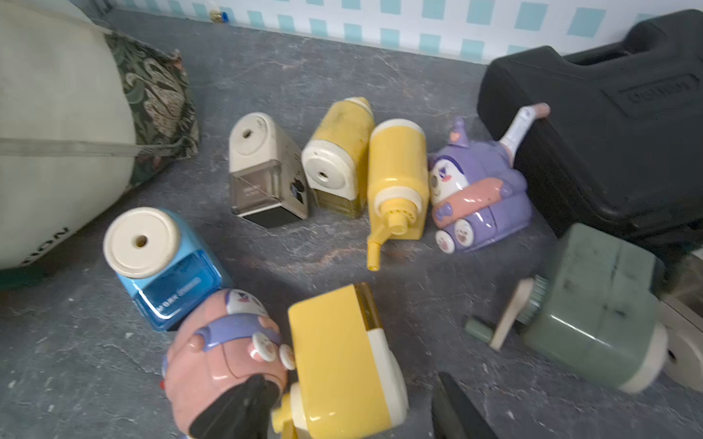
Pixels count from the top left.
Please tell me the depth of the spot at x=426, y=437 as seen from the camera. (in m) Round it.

0.21 metres

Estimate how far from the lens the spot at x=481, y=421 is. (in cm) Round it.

7 centimetres

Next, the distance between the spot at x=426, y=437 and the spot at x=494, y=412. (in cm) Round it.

5 centimetres

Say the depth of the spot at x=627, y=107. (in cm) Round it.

25 centimetres

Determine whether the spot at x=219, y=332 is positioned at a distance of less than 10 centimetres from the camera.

no

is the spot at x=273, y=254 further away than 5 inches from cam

yes

